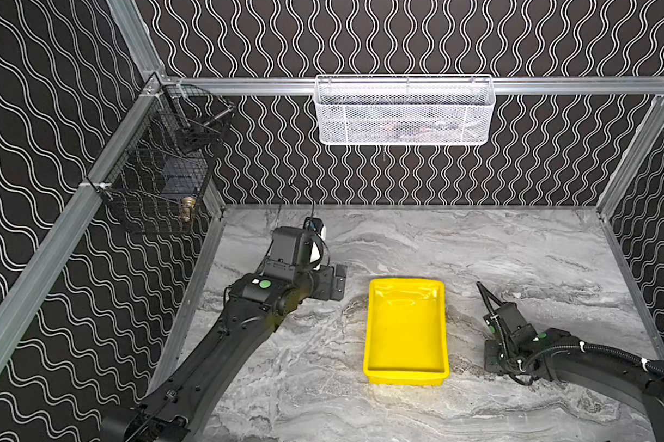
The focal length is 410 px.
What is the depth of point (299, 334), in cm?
96.8
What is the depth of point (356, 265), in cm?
109.4
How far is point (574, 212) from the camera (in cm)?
121.9
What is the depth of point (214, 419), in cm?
85.0
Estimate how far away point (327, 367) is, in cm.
91.9
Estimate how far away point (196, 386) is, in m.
0.45
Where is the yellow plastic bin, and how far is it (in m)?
(407, 343), 0.930 m
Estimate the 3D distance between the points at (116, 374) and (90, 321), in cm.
14.3
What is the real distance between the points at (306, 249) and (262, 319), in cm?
14.7
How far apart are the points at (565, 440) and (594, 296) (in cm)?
37.9
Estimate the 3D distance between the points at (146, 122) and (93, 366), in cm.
49.6
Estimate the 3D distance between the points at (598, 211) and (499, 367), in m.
0.69
